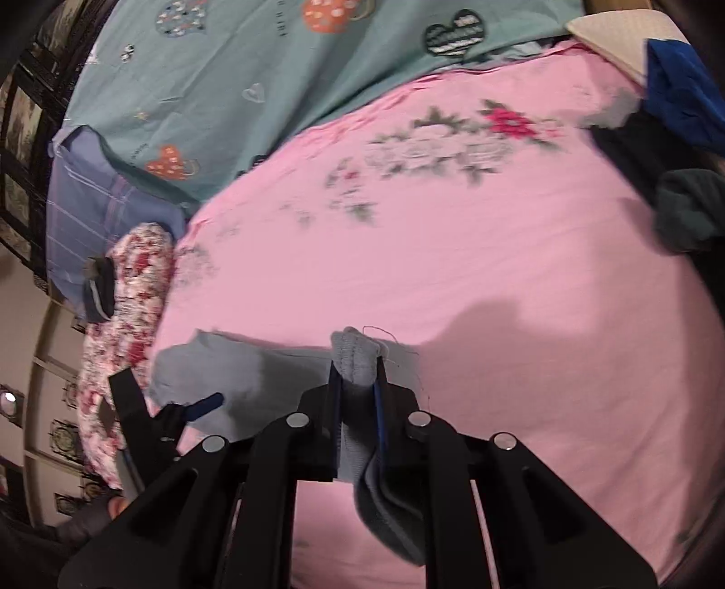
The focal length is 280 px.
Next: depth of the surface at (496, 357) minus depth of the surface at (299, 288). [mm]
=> -168
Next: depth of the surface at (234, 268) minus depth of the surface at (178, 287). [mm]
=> -155
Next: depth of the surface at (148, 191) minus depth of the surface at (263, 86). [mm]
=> 163
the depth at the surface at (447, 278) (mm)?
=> 257
